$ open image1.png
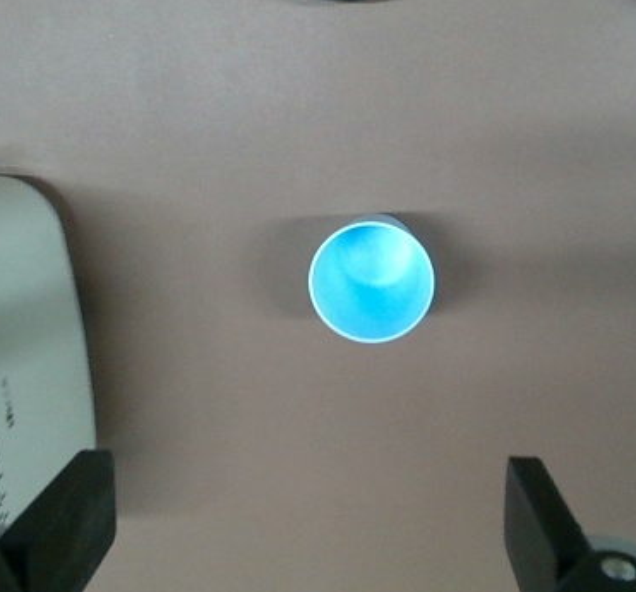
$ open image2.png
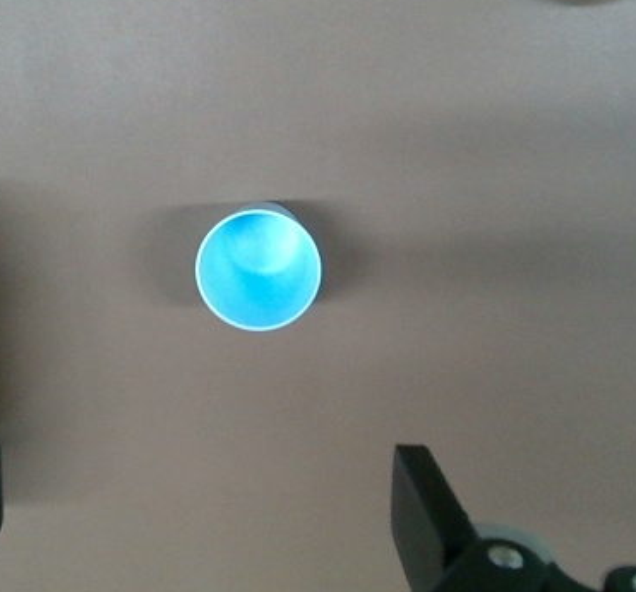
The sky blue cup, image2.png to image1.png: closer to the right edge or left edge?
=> Right edge.
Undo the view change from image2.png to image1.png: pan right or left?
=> Right.
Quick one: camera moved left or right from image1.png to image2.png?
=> Right.
